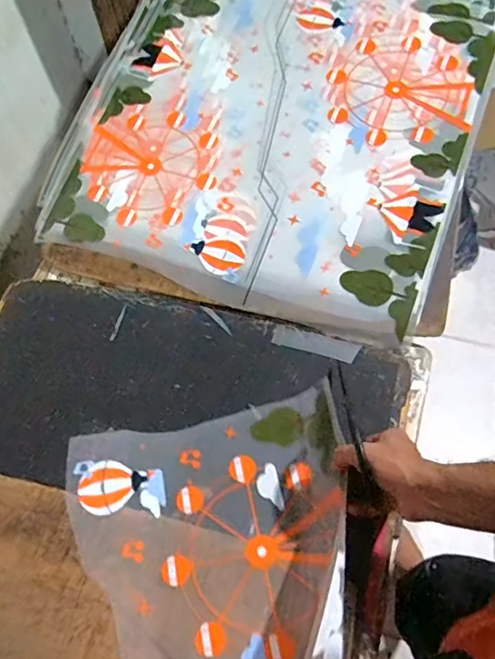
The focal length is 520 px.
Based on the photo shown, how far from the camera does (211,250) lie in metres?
0.770

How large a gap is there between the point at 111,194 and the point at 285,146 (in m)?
0.287

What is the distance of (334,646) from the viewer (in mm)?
489

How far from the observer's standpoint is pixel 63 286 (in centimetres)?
78.5

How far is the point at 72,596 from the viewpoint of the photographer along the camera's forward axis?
57.0cm

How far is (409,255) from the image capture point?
0.737 meters

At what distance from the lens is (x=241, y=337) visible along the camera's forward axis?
28.51 inches

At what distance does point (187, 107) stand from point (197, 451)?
0.576 meters

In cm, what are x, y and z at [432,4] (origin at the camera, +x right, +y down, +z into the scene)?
(31.3, -54.8, 88.2)

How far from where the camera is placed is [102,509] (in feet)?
2.016

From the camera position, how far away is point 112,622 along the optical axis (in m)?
0.557

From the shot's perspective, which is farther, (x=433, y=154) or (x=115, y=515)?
(x=433, y=154)

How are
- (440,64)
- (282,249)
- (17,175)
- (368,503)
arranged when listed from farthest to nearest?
1. (17,175)
2. (440,64)
3. (282,249)
4. (368,503)

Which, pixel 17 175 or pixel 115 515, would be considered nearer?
pixel 115 515

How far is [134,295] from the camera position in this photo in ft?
2.501

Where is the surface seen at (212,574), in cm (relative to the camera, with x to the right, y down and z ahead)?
(-3.9, 27.6, 57.9)

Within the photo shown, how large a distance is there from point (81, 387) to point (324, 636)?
42.7 centimetres

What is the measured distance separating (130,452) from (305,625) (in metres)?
0.282

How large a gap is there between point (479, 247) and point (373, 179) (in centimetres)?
102.9

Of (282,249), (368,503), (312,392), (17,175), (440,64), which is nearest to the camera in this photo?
(368,503)

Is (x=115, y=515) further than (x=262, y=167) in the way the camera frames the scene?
No

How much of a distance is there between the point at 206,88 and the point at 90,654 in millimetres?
835

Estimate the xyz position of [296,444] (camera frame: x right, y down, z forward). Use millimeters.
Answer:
(61, 143, 643)
